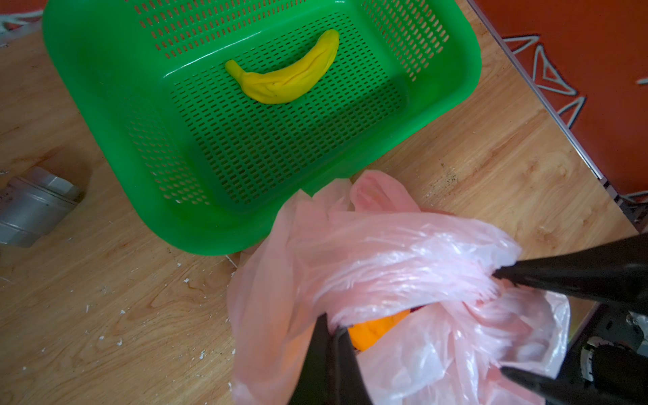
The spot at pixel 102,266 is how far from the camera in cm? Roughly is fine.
24
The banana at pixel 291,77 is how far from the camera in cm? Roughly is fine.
28
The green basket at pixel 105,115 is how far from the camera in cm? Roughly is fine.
17
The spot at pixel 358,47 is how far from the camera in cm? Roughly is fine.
34
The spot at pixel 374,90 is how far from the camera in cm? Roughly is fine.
33
